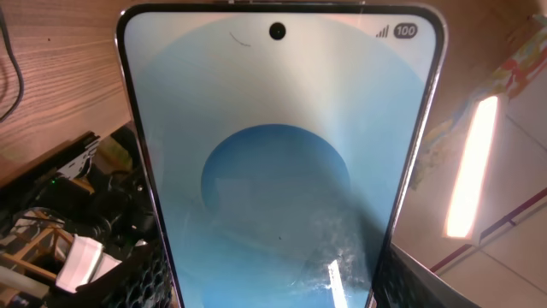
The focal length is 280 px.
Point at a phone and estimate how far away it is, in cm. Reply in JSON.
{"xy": [279, 90], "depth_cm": 6.3}
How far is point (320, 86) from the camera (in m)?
0.062
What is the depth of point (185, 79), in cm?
6.3
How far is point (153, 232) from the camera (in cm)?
46.3
